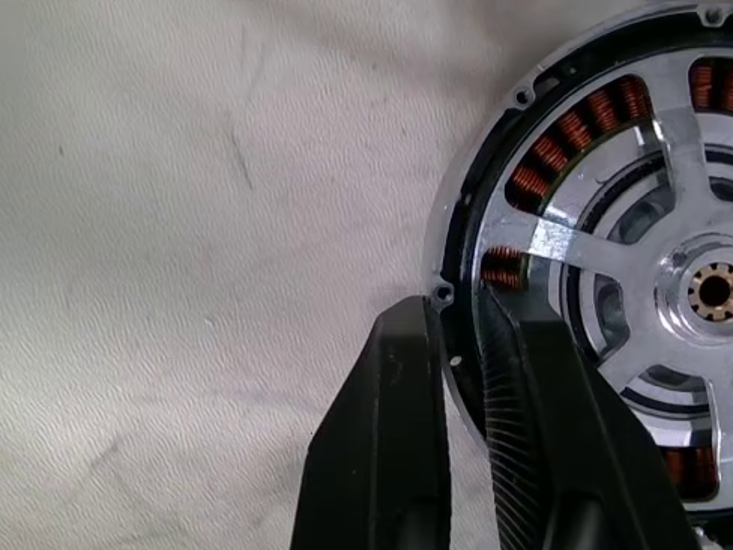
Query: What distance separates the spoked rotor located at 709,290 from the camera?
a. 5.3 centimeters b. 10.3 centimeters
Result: b
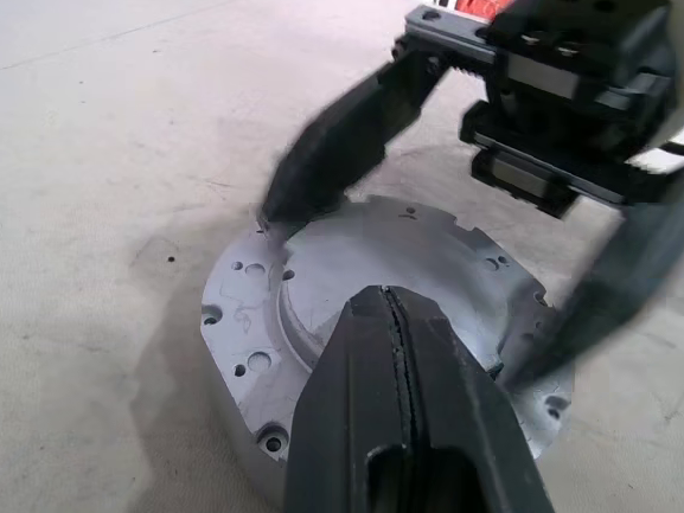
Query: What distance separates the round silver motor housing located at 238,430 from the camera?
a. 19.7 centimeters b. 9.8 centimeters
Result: b
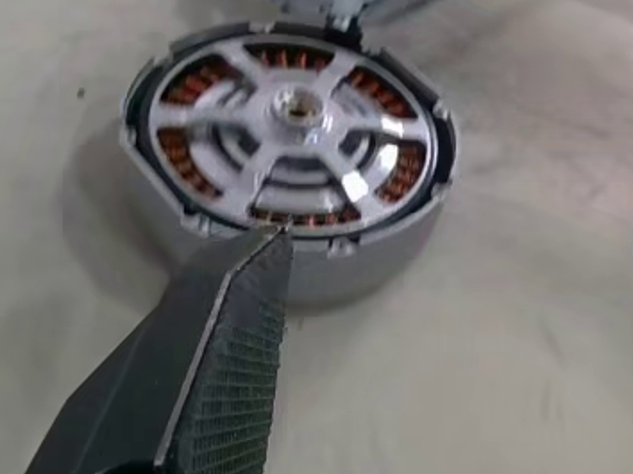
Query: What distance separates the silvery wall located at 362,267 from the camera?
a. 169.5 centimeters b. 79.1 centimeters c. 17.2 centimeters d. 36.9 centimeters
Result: c
